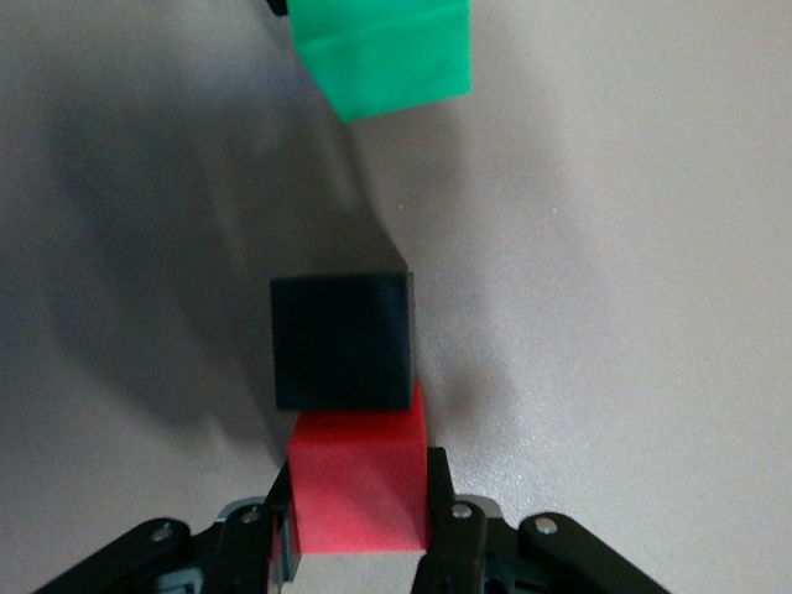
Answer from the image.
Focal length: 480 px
**Question:** Before the grasp: does the black cube fit within a 80 millimeters grip aperture? Return a boolean.
**Answer:** true

